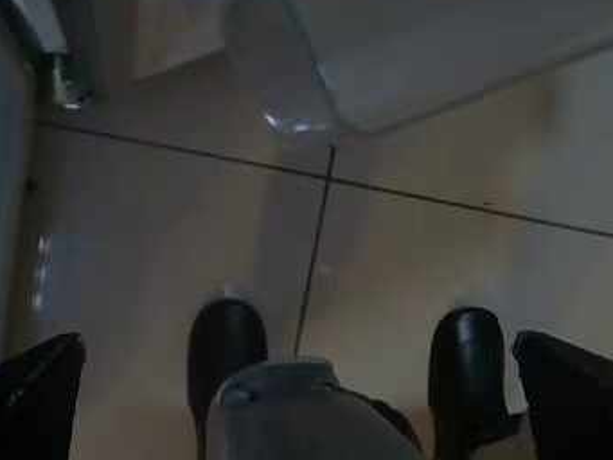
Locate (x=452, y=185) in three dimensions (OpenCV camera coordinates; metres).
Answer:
(0.129, -0.038, 0.650)

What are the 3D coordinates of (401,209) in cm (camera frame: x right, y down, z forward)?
(8.4, -1.7, 64.2)

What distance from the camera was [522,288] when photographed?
26.40 inches

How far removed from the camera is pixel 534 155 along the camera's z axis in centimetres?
66.4

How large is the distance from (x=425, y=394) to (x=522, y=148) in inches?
9.43

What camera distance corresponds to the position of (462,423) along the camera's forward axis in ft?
2.031

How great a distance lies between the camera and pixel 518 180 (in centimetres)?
66.3

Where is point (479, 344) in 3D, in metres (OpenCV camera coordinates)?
(0.153, 0.102, 0.636)

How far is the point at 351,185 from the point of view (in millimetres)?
634

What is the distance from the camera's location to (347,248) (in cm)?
63.4

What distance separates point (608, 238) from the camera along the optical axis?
0.687 m

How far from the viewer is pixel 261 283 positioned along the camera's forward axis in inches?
24.45

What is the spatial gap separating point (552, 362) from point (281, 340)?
1.747 feet

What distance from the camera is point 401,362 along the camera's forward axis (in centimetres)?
64.6

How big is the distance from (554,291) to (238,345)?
0.994 feet

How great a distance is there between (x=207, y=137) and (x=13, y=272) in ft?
0.647
